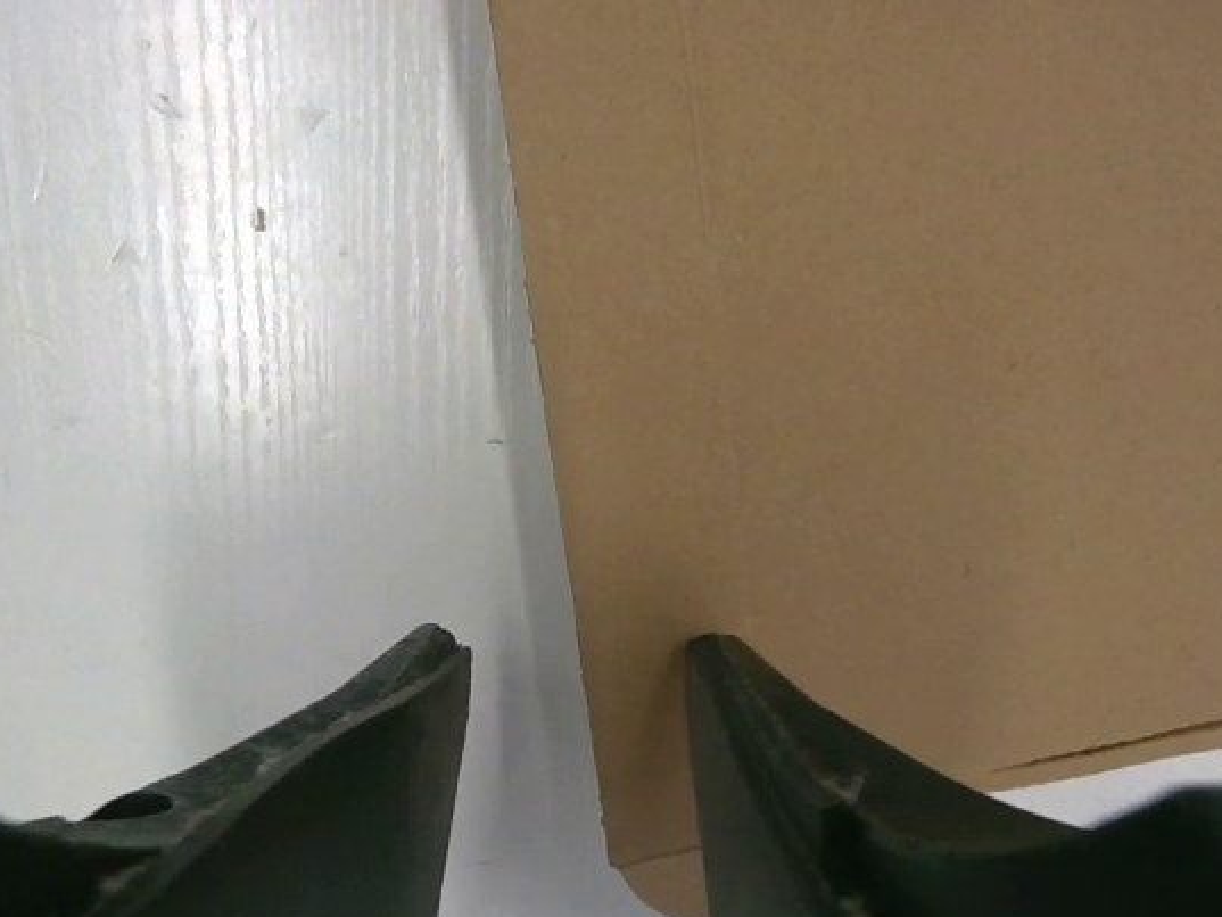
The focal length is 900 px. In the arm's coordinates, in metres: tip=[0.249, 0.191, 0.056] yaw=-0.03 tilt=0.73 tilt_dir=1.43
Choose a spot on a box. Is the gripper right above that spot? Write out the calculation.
Box: pixel (925, 296)
Where the gripper would land: (571, 644)
Gap right in the picture ≈ 0.061 m
Gap up in the picture ≈ 0.060 m
Picture right, in the arm's axes = (cos(yaw), sin(yaw)) = (cos(-0.03), sin(-0.03)) = (1.000, -0.030)
Picture up, in the arm's axes = (-sin(yaw), cos(yaw)) = (0.030, 1.000)
Move = gap right × picture right + gap up × picture up = 0.061 × (1.000, -0.030) + 0.060 × (0.030, 1.000) = (0.063, 0.058) m
Goal = tip + move = (0.249, 0.191) + (0.063, 0.058) = (0.312, 0.249) m
Length of the move = √(0.063² + 0.058²) = 0.086 m
Lined up (within 0.02 m)? 0.086 ≥ 0.02, so no
